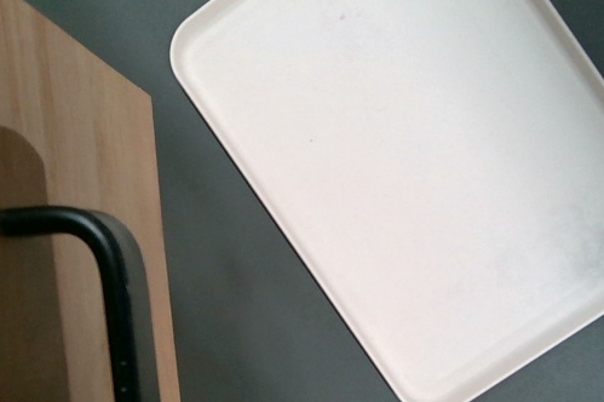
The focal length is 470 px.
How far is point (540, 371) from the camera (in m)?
0.378
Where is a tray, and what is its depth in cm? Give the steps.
Pixel: (424, 128)
Endpoints: (289, 239), (576, 41)
Apparent size = √((576 − 289)² + (239 − 41)²) = 349 px
Physical size ≈ 27.1 cm
Distance = focal length × physical size / apparent size = 470 × 27.1 / 349 = 36.5 cm
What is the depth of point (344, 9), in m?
0.370
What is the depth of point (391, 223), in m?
0.378
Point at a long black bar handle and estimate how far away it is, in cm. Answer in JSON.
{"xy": [111, 243], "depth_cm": 12.0}
